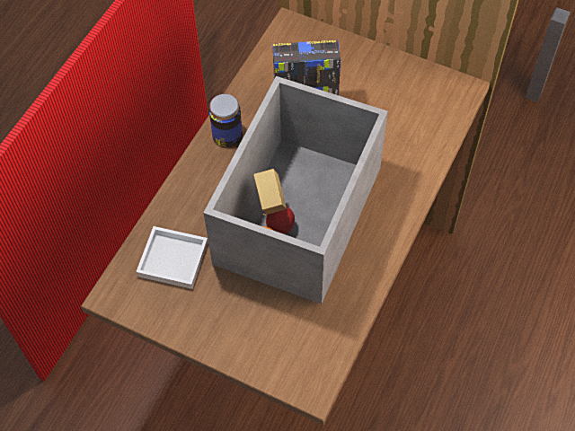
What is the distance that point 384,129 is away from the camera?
207.5 centimetres

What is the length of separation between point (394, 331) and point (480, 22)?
39.92 inches

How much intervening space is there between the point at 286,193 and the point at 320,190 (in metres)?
0.08

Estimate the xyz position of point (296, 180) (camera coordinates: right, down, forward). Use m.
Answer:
(0.020, -0.080, 2.205)

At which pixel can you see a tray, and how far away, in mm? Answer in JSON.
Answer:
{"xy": [172, 257], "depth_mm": 2103}

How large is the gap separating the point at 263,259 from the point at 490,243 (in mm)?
1213

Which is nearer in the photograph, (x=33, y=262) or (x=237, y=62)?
(x=33, y=262)

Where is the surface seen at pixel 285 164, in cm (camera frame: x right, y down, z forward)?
(-0.5, -11.9, 222.8)

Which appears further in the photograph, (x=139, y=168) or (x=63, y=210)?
(x=139, y=168)

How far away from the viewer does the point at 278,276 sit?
2014 mm

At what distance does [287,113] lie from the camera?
2.16 metres

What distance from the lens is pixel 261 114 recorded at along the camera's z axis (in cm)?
203.4

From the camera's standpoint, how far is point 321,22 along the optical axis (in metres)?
2.46

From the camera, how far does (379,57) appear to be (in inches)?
94.46

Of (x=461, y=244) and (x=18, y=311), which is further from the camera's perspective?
(x=461, y=244)

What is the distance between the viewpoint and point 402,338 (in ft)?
9.22

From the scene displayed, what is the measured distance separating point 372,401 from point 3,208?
3.871ft

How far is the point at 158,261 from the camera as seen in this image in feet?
6.88
